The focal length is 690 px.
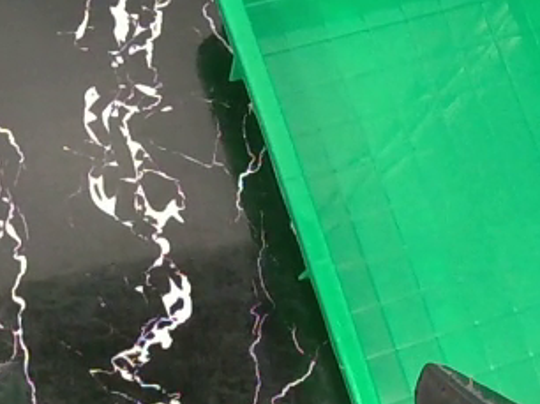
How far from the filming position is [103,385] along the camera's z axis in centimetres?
36.6

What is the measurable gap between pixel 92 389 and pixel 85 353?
2.0 cm

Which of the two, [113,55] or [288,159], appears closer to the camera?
[288,159]

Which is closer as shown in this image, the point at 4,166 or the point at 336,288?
the point at 336,288

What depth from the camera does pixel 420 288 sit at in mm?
408

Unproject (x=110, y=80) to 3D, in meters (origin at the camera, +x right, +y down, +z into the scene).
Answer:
(-0.095, -0.072, 0.417)

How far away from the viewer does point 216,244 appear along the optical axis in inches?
15.66

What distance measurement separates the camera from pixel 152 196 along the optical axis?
1.313 feet

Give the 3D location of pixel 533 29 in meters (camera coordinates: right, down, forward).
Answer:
(0.167, -0.108, 0.466)

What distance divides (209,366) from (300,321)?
0.058 m

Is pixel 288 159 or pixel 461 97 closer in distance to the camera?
pixel 288 159

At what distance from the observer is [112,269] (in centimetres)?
38.5

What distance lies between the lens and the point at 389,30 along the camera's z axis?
1.481 ft

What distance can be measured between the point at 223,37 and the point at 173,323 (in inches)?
6.97

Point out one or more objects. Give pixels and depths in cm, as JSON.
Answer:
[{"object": "green tray", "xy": [484, 216], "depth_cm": 42.6}]

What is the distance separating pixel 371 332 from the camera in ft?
1.299

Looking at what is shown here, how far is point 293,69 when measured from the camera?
43.4cm

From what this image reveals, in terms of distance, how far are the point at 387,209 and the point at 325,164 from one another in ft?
0.148
